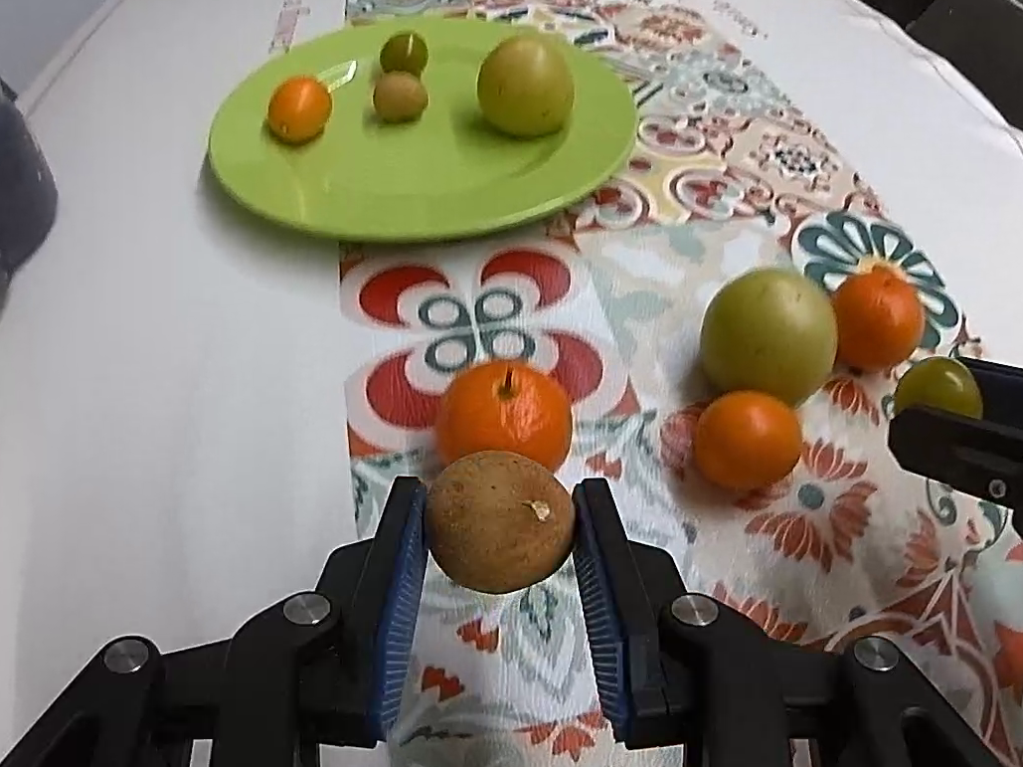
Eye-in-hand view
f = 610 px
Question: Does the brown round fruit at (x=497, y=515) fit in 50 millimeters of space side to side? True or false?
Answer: true

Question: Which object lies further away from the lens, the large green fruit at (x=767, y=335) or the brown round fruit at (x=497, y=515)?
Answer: the large green fruit

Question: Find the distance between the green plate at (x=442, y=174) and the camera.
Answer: 27 centimeters

